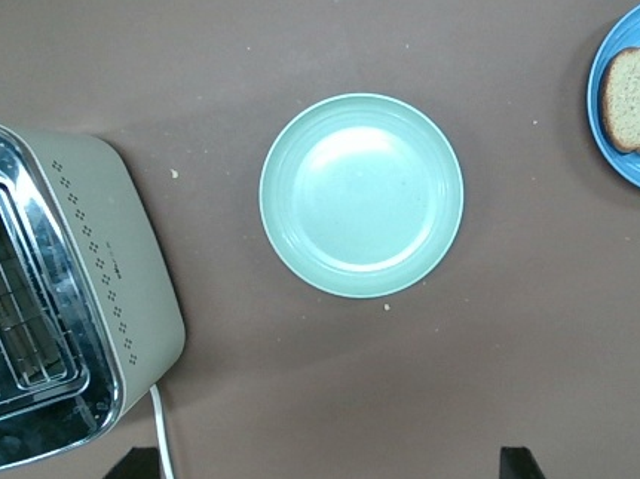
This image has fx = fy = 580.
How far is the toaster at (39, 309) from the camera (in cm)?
42.3
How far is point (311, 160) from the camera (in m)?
0.57
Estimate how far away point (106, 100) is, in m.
0.57
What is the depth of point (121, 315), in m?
0.45
